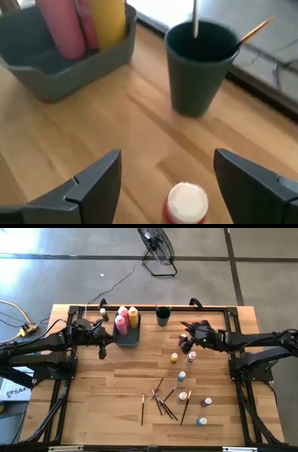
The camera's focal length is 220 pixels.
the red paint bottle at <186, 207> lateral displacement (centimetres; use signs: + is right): 1.2
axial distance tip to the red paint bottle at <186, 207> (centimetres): 1.6
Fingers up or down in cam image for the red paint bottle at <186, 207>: down
